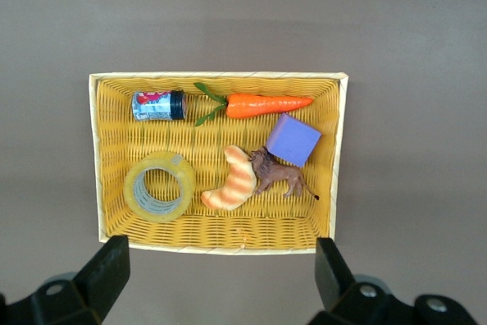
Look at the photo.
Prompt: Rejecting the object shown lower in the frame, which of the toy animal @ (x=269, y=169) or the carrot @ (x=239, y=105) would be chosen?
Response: the carrot

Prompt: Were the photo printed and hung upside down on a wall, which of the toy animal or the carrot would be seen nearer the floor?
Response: the carrot

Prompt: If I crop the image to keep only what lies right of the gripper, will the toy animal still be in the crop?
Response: yes

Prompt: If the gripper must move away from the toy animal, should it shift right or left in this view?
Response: left

